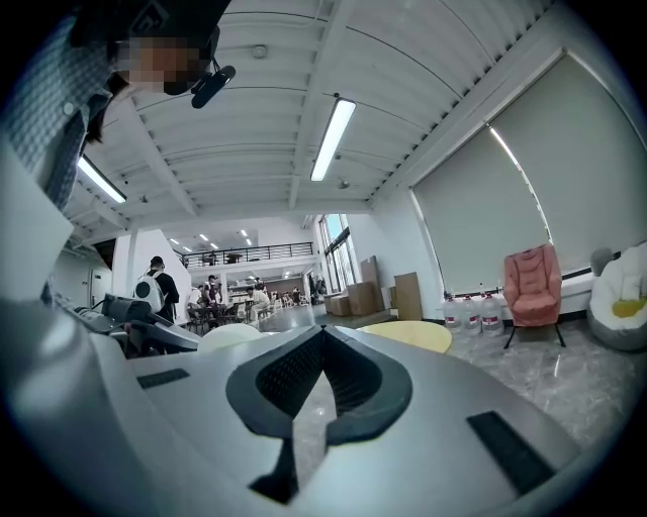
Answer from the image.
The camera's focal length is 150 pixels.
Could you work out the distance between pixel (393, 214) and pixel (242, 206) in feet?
9.5 ft
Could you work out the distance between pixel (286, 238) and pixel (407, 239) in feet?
12.8 ft
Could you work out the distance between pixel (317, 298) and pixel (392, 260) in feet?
10.6 ft
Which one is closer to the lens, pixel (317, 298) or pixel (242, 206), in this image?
pixel (242, 206)
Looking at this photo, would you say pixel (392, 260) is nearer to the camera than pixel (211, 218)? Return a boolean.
false
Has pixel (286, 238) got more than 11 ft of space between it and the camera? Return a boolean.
true
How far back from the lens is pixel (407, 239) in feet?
8.4 ft
